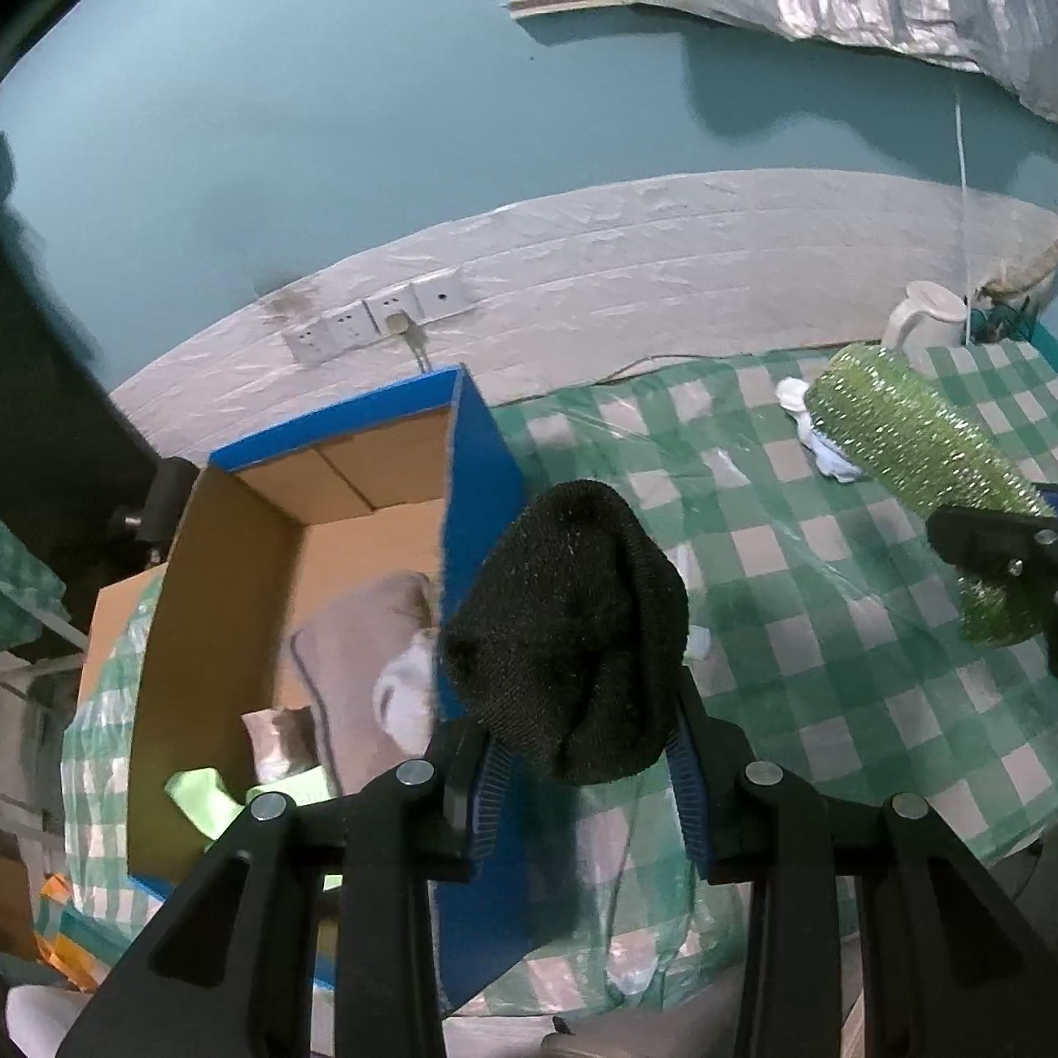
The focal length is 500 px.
A gripper closing on the black knitted sock seen at <563, 644> needs an opening of about 4.6 centimetres.
A straight line from the blue cardboard box seen at <391, 479> to the grey cloth seen at <346, 644> would be 12.5 centimetres long.
The black knitted sock seen at <563, 644> has a depth from the camera of 8.3 centimetres.
